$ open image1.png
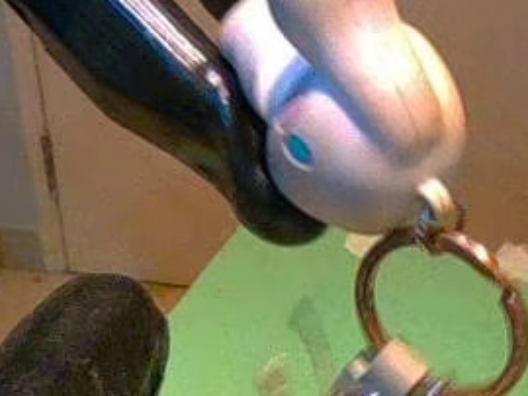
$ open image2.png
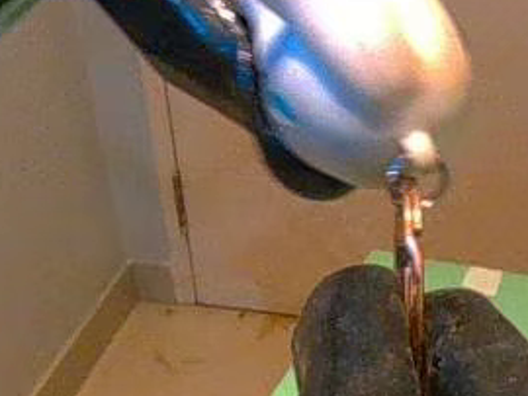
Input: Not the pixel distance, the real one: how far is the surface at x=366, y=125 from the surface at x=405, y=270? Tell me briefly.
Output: 1.8 centimeters
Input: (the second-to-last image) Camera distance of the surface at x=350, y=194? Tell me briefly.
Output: 10.2 centimeters from the camera.
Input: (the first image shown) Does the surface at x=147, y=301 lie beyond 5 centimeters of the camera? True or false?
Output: true
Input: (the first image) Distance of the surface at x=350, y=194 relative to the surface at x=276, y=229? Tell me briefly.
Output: That's roughly 2.0 centimeters.
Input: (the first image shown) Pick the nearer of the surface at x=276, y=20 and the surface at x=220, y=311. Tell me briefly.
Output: The surface at x=276, y=20 is closest.
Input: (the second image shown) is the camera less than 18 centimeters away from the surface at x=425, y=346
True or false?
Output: true
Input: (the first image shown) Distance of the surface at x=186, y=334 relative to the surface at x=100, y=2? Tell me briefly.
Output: Approximately 45.1 centimeters.
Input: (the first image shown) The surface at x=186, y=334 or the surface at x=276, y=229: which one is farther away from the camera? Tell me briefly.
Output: That would be the surface at x=186, y=334.
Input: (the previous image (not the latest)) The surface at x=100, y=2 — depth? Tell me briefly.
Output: 12.2 centimeters, roughly.
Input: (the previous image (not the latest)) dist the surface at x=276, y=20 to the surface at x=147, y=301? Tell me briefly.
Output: It comes to 3.7 centimeters.
